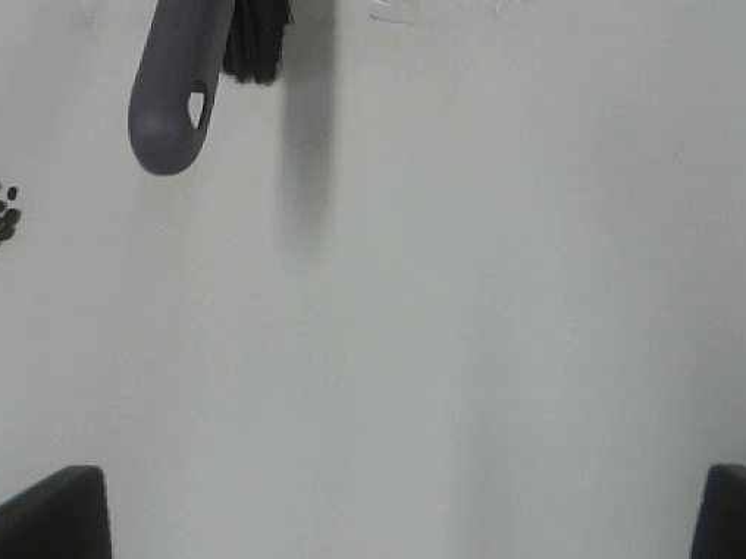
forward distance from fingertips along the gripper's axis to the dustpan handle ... 0.214 m
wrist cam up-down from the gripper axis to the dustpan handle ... 0.067 m up
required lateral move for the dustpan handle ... left
